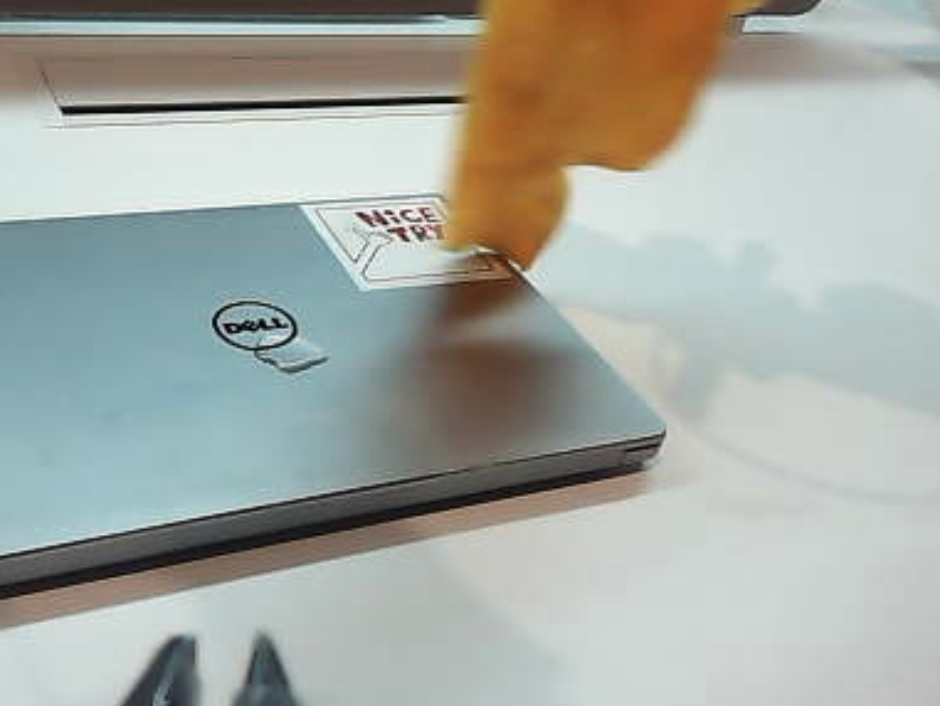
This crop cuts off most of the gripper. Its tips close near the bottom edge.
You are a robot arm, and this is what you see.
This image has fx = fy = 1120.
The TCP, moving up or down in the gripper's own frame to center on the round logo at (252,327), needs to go 215 millimetres down.
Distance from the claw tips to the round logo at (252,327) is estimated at 433 millimetres.
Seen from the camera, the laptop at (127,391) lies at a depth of 472 millimetres.
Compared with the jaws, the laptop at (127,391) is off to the left.
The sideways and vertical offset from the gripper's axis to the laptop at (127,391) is 80 millimetres left and 208 millimetres down.
